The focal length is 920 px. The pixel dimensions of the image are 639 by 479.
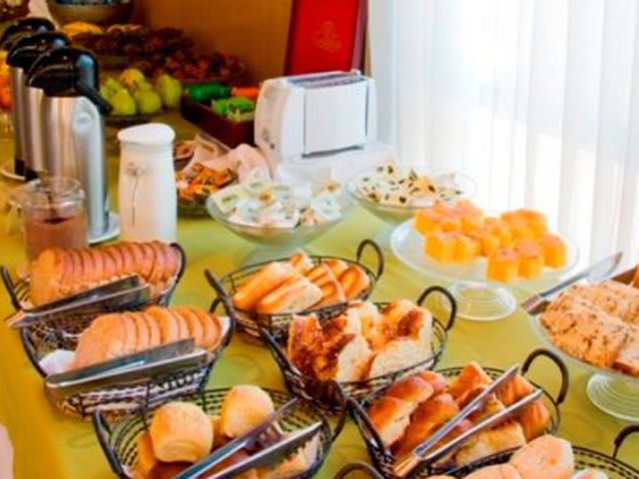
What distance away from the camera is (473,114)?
184cm

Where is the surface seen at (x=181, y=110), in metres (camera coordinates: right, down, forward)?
(-0.33, -0.31, 2.21)

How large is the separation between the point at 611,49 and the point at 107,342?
0.92 metres

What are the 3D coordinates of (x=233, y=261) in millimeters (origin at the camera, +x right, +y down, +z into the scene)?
(-138, 36, 1481)

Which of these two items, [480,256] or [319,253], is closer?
[480,256]

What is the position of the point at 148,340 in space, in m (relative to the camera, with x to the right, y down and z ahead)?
(-0.19, 0.11, 1.05)

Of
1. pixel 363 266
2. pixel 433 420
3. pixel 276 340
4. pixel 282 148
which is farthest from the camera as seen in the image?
pixel 282 148

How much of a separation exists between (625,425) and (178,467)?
0.50 meters

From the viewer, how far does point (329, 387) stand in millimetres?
1018

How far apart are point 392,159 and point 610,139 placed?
0.46 metres

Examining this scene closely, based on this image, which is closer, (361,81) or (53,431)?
(53,431)

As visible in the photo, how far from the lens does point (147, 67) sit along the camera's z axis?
256cm

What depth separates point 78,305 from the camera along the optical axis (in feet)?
3.83

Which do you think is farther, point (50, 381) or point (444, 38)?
point (444, 38)

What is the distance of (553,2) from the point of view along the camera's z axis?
1.57 m

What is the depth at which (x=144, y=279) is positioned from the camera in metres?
1.27

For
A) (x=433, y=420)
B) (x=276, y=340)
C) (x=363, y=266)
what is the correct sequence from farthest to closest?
(x=363, y=266) → (x=276, y=340) → (x=433, y=420)

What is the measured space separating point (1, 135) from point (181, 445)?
1.49m

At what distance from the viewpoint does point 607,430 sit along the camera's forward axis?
1.02m

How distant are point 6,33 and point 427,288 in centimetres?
135

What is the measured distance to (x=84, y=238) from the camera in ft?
4.58

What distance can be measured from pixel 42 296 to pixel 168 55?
5.13 feet

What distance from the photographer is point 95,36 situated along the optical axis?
2772 mm
